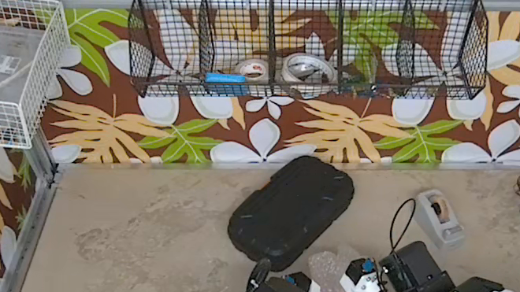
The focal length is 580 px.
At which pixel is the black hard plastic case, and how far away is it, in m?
(278, 216), 1.104 m
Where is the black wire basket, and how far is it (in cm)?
(206, 32), 98.3 cm
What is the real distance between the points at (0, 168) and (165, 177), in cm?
31.8
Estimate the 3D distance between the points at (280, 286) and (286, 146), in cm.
56.4
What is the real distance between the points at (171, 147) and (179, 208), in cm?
16.1
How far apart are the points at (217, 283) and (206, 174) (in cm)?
28.9
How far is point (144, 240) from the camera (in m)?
1.117
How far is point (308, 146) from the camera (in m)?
1.248
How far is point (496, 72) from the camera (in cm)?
110.2
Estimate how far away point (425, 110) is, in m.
1.166
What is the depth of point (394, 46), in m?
1.012
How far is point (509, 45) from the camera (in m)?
1.048
